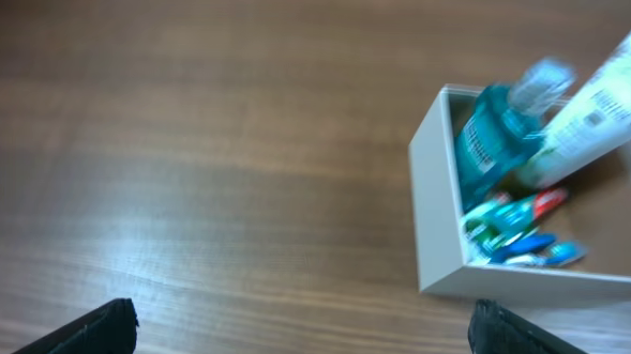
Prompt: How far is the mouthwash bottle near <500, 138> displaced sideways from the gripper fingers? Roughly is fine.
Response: right 0.17m

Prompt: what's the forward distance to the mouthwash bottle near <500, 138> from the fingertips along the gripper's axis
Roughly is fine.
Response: about 0.22m

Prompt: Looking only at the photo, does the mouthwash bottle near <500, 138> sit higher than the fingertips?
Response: yes

